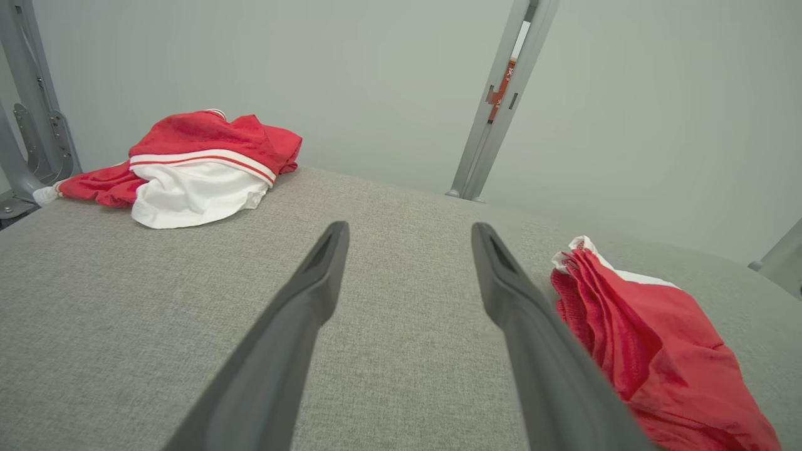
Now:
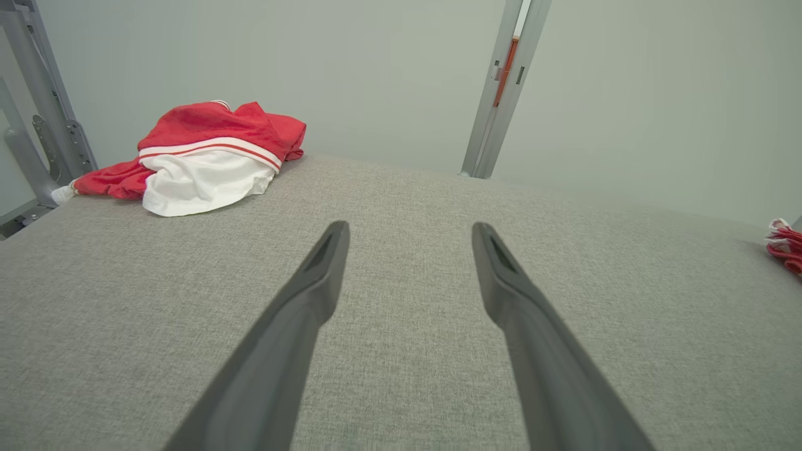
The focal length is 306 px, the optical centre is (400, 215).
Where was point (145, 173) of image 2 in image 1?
[135, 181]
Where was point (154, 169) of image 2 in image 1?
[145, 178]
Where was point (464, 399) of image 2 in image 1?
[451, 433]
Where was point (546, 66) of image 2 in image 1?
[538, 93]
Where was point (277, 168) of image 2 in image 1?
[271, 182]
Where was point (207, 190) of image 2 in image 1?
[199, 202]
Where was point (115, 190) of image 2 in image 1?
[103, 197]
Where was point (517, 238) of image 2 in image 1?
hidden
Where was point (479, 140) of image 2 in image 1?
[470, 160]
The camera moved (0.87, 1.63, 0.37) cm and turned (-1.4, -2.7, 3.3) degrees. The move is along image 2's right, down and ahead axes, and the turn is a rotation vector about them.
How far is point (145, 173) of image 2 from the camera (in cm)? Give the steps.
Same point in image 1: (135, 181)
Lens distortion: too large to triangulate
Depth ≈ 29.8 cm
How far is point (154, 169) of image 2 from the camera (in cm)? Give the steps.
Same point in image 1: (145, 178)
Lens distortion: small
With the camera's turn undone = (145, 178) rotated by (1.4, 2.7, -3.3) degrees = (166, 186)
Shift in y = 186 − 169 = 17 px
Pixels from centre = 186 − 215 = -29 px
Depth = (focal length × move down − pixels from centre × move ahead) / shift = (306 × 1.63 − (-29) × 0.37) / 17 = (498.78 − (-10.73)) / 17 = 509.51 / 17 = 30.0 cm
